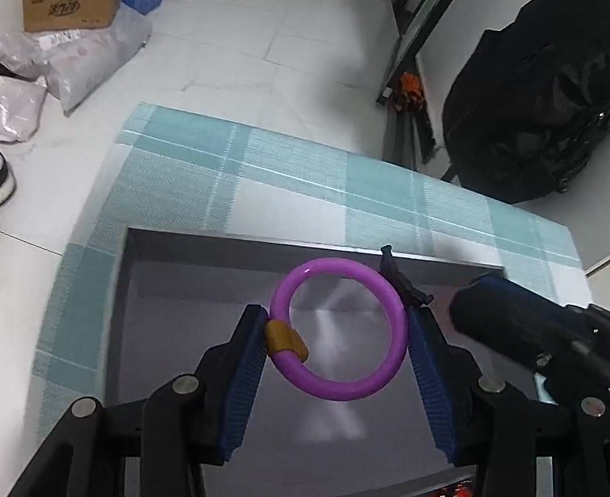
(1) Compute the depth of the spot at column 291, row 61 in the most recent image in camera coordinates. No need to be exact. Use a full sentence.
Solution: By my estimate, the spot at column 291, row 61 in the most recent image is 103 centimetres from the camera.
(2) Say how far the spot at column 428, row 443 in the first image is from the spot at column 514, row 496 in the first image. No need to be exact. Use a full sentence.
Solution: A string stretched from the spot at column 428, row 443 in the first image to the spot at column 514, row 496 in the first image would measure 14 centimetres.
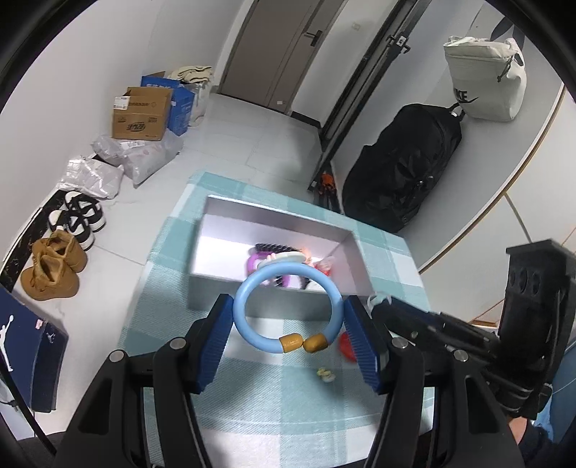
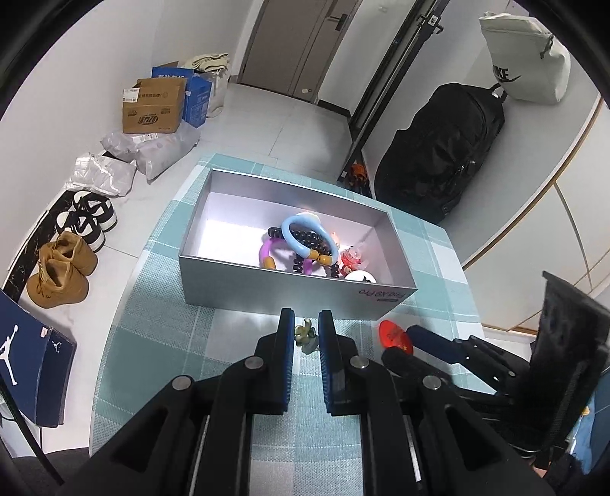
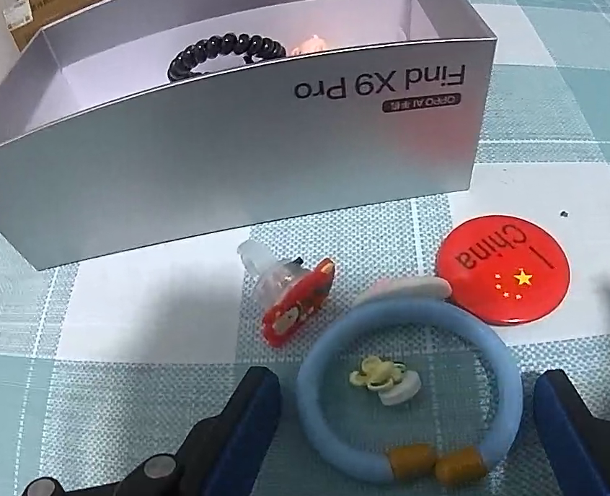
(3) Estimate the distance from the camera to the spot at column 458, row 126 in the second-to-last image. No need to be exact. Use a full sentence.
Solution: The distance between the lens and the spot at column 458, row 126 in the second-to-last image is 37 centimetres.
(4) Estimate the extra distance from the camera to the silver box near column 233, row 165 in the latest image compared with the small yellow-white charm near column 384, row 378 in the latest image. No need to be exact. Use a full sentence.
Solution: The silver box near column 233, row 165 in the latest image is farther from the camera than the small yellow-white charm near column 384, row 378 in the latest image by 2 centimetres.
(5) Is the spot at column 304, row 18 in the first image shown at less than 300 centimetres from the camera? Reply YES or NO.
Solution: YES.
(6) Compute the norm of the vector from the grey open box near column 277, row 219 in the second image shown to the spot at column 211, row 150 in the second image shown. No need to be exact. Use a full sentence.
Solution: The real-world distance between the grey open box near column 277, row 219 in the second image shown and the spot at column 211, row 150 in the second image shown is approximately 111 centimetres.
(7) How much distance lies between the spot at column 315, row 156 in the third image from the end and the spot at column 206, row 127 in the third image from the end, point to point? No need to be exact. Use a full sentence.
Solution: The spot at column 206, row 127 in the third image from the end lies at a distance from the spot at column 315, row 156 in the third image from the end of about 85 centimetres.
